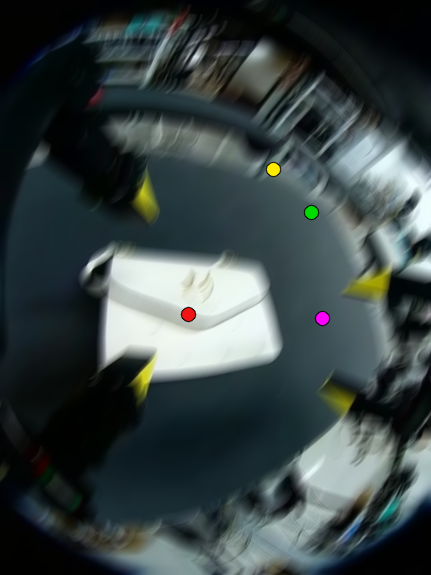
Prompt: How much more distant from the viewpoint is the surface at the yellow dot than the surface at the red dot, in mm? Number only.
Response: 2356

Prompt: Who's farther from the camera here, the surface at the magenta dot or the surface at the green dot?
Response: surface at the green dot

